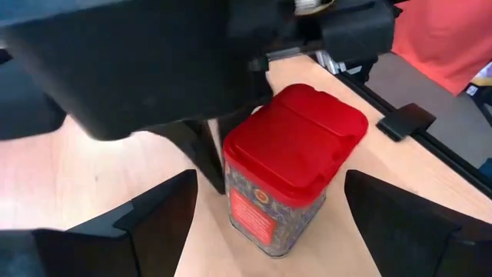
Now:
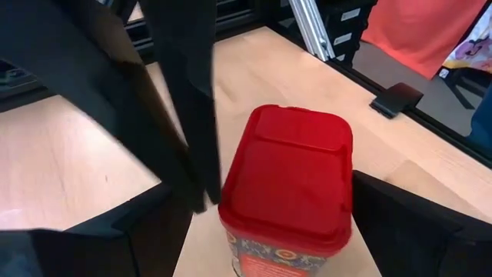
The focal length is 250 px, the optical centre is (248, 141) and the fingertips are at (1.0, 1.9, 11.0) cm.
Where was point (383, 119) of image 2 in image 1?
[388, 141]
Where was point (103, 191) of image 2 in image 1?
[91, 191]
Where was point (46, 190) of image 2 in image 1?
[39, 187]
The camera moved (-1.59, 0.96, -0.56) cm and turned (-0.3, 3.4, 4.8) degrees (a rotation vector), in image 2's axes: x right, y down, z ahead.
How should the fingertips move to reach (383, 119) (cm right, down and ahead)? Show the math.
Same point in image 1: (388, 141)
Lens distortion: small
Corrected for the turn = (388, 141) rotated by (0.3, -3.4, -4.8) degrees = (369, 129)
Parallax in x = 369 - 383 = -14 px
Pixels from centre = 369 - 248 = 121 px
Depth = (focal length * move right - pixels from centre * move ahead) / parallax = (250 * (-1.59) - 121 * (-0.56)) / (-14) = (-397.5 - (-67.76)) / (-14) = -329.74 / (-14) = 23.6 cm
Right of the camera ~ 12.9 cm
Down from the camera ~ -2.0 cm
Offset = (right, down, depth) - fingertips = (12.9, -2.0, 23.6) - (1.0, 1.9, 11.0) = (11.9, -3.9, 12.6) cm
Is that point where the fingertips would close? no
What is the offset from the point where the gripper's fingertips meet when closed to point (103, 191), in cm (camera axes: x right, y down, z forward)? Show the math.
Same point in image 1: (91, 191)
Lens distortion: small
Corrected for the turn = (91, 191) rotated by (0.3, -3.4, -4.8) degrees = (75, 206)
Parallax in x = 75 - 103 = -28 px
Pixels from centre = 75 - 248 = -173 px
Depth = (focal length * move right - pixels from centre * move ahead) / parallax = (250 * (-1.59) - (-173) * (-0.56)) / (-28) = (-397.5 - 96.88) / (-28) = -494.38 / (-28) = 17.7 cm
Right of the camera = (x - centre x) * depth / focal length = (103 - 248) * 17.7 / 250 = -10.3 cm
Down from the camera = (y - centre y) * depth / focal length = (191 - 141) * 17.7 / 250 = 3.5 cm
Offset = (right, down, depth) - fingertips = (-10.3, 3.5, 17.7) - (1.0, 1.9, 11.0) = (-11.3, 1.6, 6.7) cm
Is that point where the fingertips would close? no
